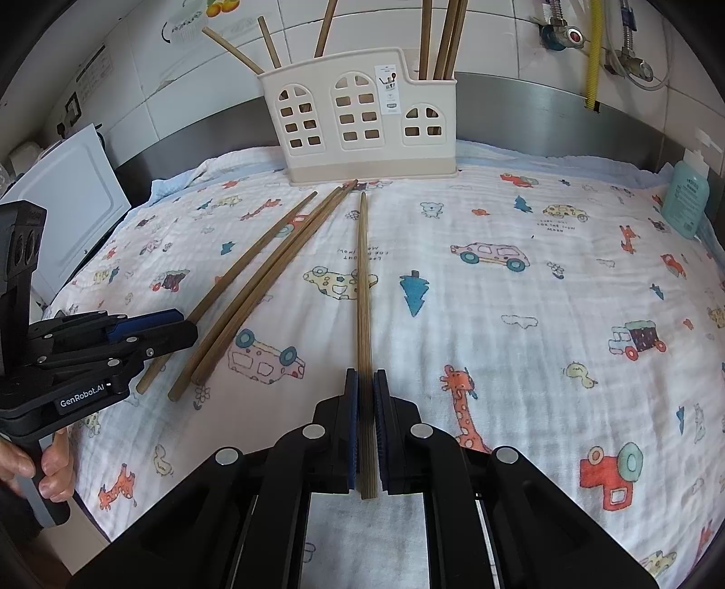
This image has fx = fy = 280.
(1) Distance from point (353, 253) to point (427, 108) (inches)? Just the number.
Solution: 6.5
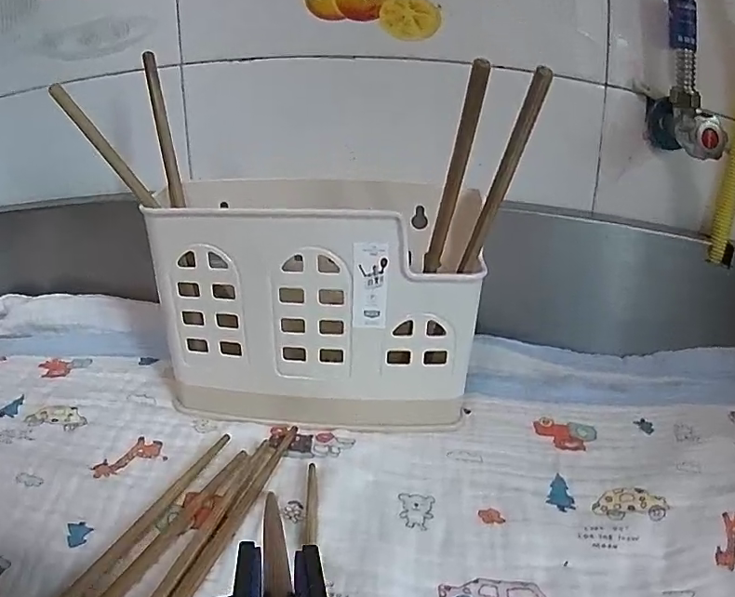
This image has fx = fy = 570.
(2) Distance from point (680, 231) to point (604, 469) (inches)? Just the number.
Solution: 9.1
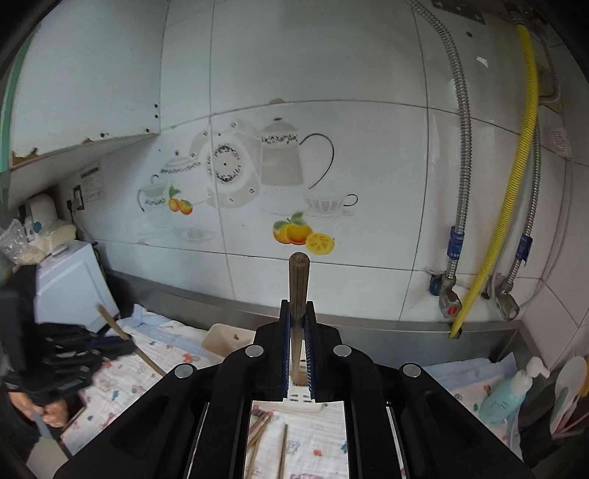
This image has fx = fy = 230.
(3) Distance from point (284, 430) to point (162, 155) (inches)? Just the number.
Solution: 21.3
